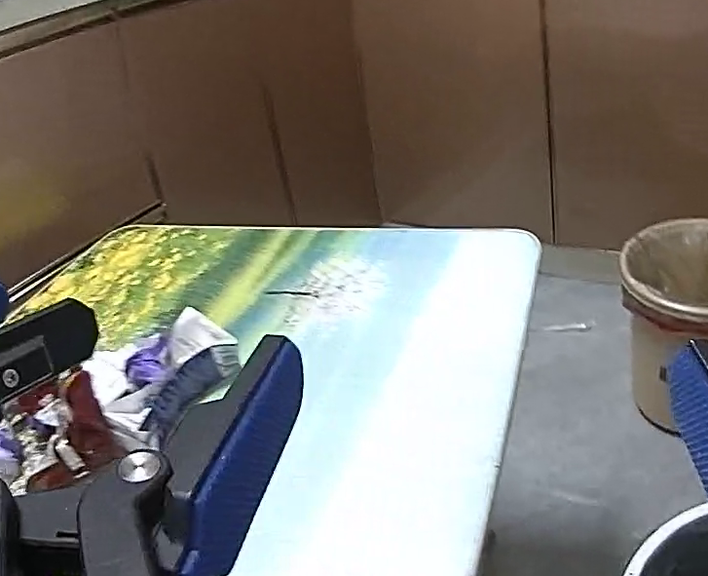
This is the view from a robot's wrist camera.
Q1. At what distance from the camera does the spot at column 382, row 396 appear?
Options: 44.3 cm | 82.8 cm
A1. 44.3 cm

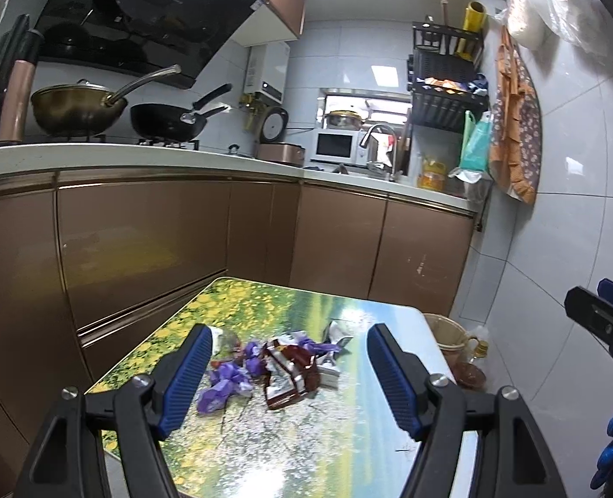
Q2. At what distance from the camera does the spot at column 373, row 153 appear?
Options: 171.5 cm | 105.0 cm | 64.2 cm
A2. 171.5 cm

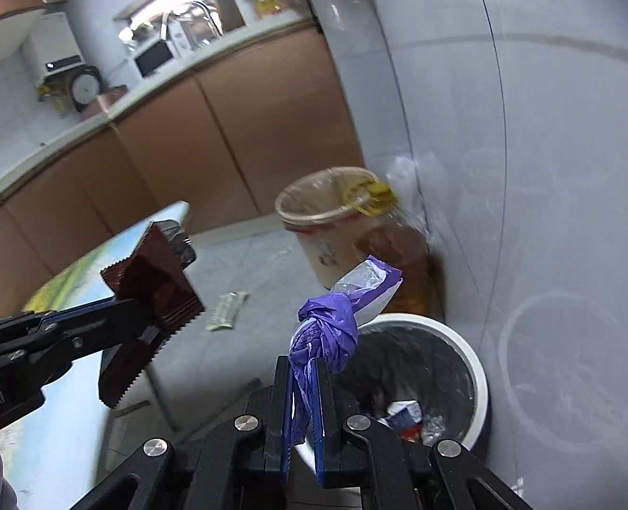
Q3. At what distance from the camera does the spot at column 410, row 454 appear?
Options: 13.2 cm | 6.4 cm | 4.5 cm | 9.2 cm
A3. 6.4 cm

